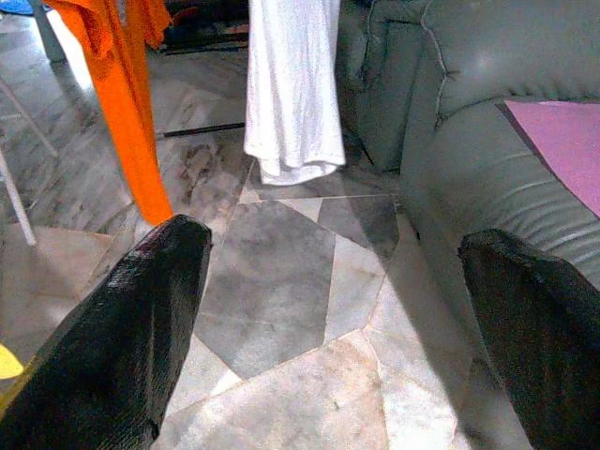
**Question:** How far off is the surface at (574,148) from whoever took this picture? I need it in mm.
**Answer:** 582

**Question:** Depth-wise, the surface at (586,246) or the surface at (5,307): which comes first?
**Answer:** surface at (586,246)

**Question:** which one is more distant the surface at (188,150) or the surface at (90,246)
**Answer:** surface at (188,150)

